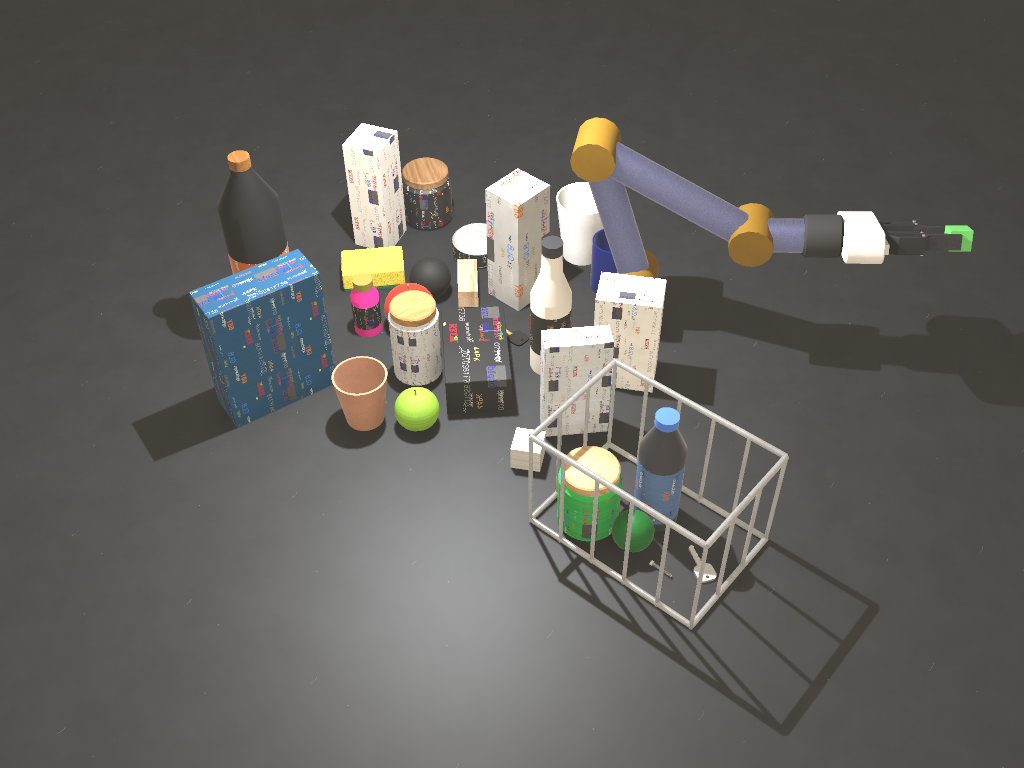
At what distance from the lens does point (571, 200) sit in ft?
6.092

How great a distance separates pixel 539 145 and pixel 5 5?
4.364 ft

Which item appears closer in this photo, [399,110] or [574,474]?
[574,474]

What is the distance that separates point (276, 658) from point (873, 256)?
923 millimetres

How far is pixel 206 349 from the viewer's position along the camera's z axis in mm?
1566

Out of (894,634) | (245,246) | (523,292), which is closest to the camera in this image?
(894,634)

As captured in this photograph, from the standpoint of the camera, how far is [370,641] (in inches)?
53.84

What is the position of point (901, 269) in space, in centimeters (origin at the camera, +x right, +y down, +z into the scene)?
(64.5, -19.0, 185.8)

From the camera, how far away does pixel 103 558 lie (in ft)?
4.782

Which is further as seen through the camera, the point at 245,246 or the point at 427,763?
the point at 245,246

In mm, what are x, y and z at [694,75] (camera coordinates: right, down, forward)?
(374, -632, 2301)

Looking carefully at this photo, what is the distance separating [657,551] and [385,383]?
44.0 centimetres

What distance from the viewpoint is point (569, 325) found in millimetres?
1636

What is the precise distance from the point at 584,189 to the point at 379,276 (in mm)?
366

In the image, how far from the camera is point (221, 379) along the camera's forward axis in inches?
61.58

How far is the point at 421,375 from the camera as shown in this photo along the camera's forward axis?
165.4cm

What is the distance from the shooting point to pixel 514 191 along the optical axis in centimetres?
167.1
